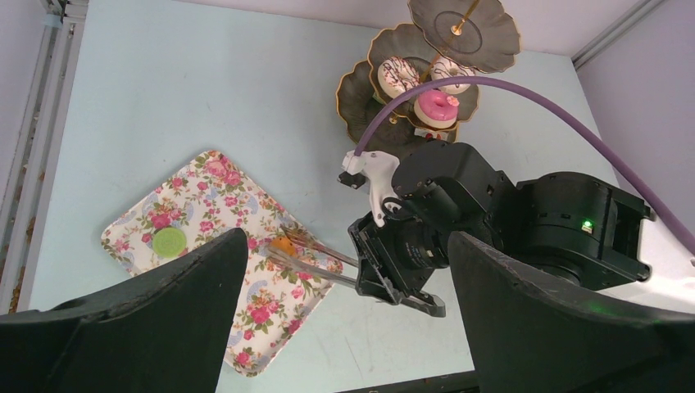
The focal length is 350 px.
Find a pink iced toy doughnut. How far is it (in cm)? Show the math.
Location: (435, 104)
Endpoints: (415, 102), (456, 115)
Size in pixels = sqrt((456 - 415)**2 + (115 - 102)**2) = 43 px
True size ~ 6.6 cm
Distance = focal length * true size / size in pixels = 350 * 6.6 / 43 = 53.7 cm
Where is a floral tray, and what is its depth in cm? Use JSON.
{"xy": [208, 201], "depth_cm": 54.9}
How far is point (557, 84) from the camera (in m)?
0.877
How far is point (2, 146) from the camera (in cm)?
51.9
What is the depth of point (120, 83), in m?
0.580
